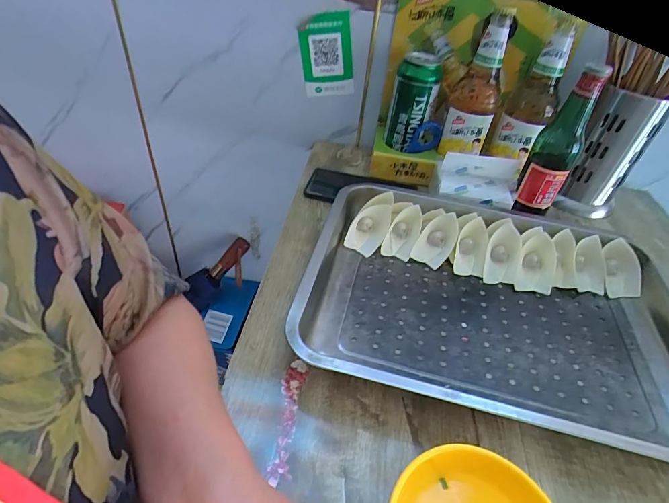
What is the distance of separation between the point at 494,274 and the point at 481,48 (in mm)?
318

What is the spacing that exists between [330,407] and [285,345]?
0.071m

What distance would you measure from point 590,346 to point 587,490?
15.6 cm

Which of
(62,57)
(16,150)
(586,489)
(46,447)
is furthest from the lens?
(62,57)

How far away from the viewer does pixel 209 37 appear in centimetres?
60.3

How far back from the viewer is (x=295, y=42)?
579 millimetres

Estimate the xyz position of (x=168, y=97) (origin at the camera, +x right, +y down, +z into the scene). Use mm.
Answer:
(-296, -275, 683)

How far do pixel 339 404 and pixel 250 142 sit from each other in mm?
555

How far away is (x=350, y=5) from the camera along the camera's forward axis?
593 millimetres

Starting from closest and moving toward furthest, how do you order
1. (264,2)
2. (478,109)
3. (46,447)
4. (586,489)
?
1. (46,447)
2. (586,489)
3. (264,2)
4. (478,109)

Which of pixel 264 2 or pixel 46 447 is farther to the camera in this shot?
pixel 264 2

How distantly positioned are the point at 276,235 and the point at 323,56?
1.299 ft

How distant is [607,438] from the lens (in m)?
0.290

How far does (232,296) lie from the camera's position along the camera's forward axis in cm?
96.2

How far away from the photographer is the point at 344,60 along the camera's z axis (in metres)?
0.603

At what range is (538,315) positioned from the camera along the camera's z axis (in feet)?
1.433

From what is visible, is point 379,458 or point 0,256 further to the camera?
point 379,458

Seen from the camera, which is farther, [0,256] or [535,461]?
[535,461]

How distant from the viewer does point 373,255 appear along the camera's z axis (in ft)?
1.591

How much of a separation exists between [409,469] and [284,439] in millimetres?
106

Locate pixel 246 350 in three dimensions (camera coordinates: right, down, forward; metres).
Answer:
(-0.084, 0.094, 0.367)

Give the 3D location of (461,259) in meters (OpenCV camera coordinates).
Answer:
(0.160, 0.011, 0.483)

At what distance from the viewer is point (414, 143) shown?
2.009ft
